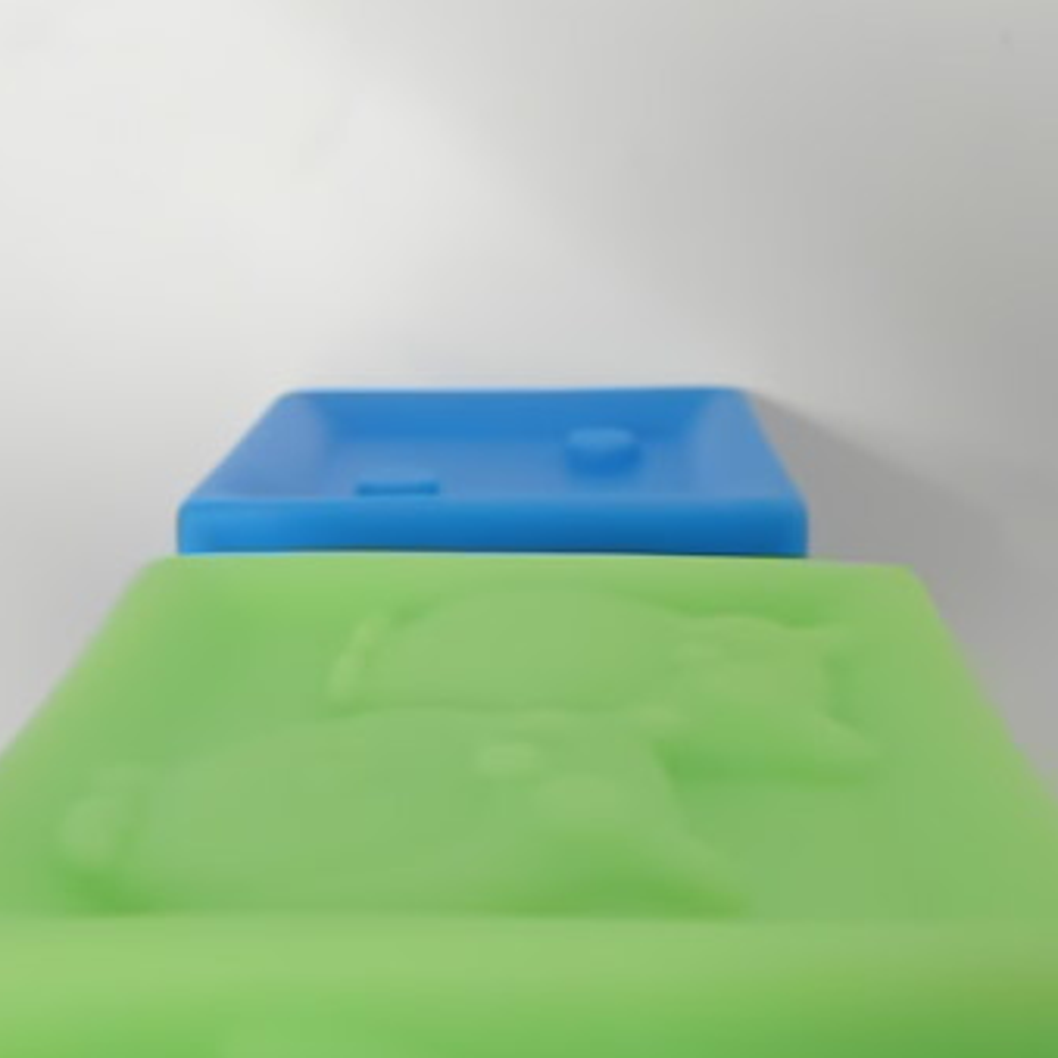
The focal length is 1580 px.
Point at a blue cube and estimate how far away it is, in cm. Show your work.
Position in the image: (385, 472)
Edges: (216, 471), (784, 471)
Apparent size = 784 − 216 = 568 px
Actual size ≈ 5.3 cm
Distance from the camera = focal length × actual size ÷ apparent size = 1580 × 5.3 ÷ 568 = 14.7 cm
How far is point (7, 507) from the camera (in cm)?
18.5
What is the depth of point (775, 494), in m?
0.136
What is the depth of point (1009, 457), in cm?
18.3
